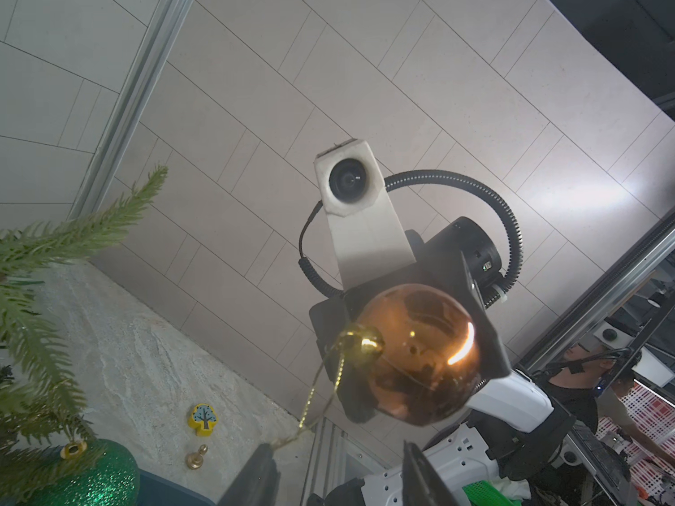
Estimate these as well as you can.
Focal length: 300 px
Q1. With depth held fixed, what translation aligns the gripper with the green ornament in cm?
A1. left: 13.5 cm and down: 8.4 cm

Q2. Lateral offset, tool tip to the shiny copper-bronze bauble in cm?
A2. right: 2.8 cm

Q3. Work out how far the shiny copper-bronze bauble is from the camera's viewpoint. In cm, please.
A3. about 9.8 cm

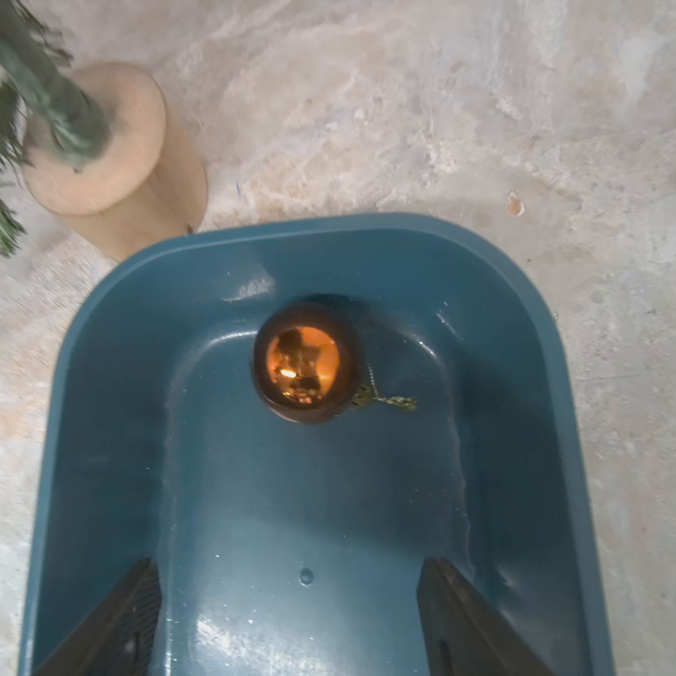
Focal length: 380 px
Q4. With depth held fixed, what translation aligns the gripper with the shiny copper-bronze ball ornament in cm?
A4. right: 0.6 cm and up: 2.0 cm

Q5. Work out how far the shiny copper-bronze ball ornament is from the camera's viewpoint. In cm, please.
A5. about 15.7 cm

